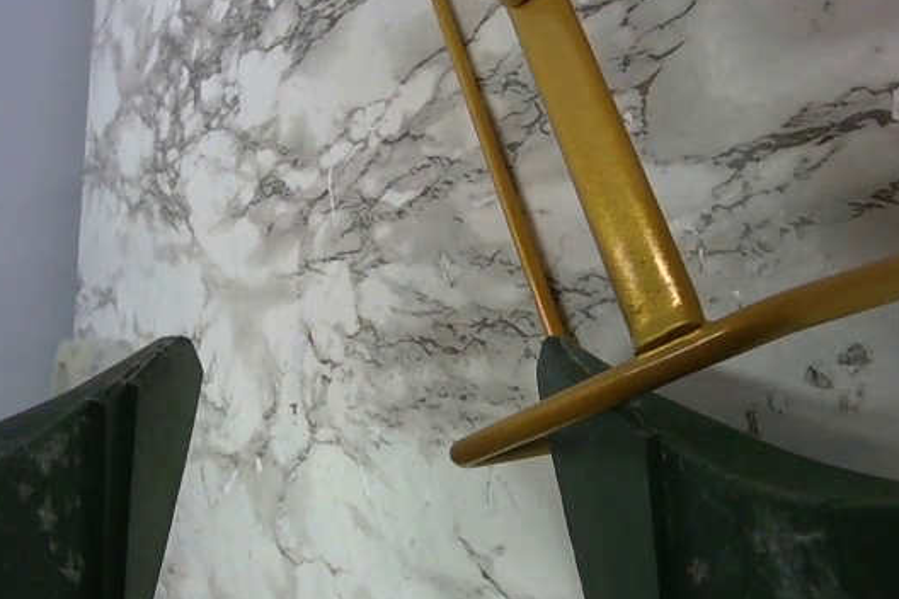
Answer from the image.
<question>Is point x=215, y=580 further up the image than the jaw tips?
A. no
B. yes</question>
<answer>A</answer>
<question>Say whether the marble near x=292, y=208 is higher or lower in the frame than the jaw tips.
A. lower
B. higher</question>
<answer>B</answer>
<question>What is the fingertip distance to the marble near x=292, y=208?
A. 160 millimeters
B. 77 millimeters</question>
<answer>A</answer>
